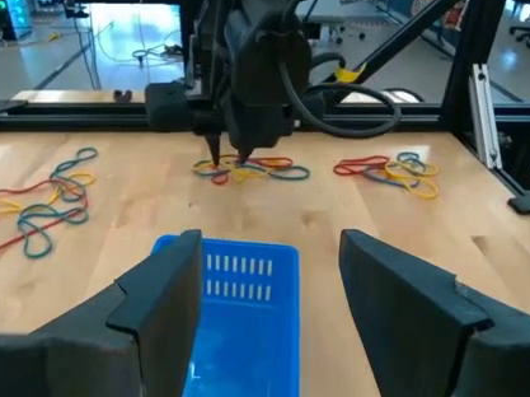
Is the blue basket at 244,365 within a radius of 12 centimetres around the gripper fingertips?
Nope
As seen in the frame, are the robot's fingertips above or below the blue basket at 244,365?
Above
